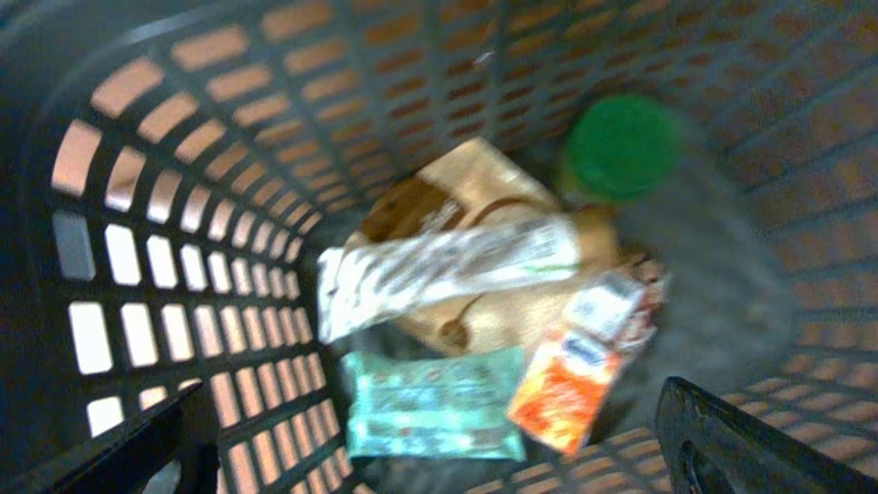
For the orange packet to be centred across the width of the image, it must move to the left.
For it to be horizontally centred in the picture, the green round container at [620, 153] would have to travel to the left.
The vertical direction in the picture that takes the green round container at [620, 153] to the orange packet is down.
